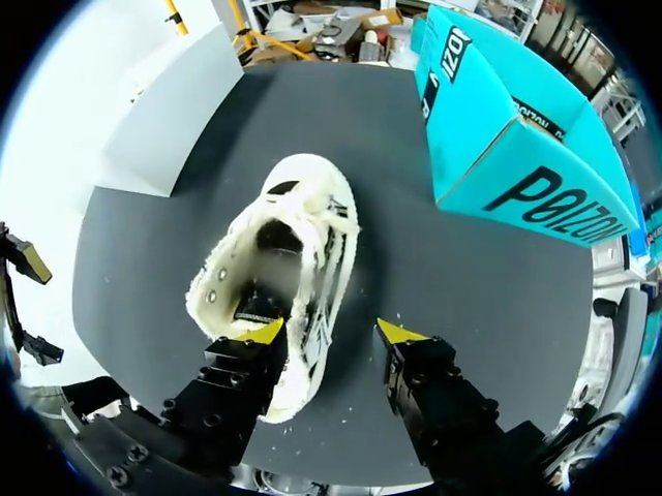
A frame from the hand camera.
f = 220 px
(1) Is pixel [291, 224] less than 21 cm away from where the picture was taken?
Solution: yes
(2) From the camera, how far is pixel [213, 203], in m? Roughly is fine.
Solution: 0.25 m
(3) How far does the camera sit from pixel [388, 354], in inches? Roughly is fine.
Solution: 3 in
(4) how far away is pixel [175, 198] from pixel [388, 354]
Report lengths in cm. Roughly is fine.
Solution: 33 cm
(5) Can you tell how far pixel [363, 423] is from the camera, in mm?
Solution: 181 mm
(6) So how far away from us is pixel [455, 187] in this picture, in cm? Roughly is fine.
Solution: 18 cm
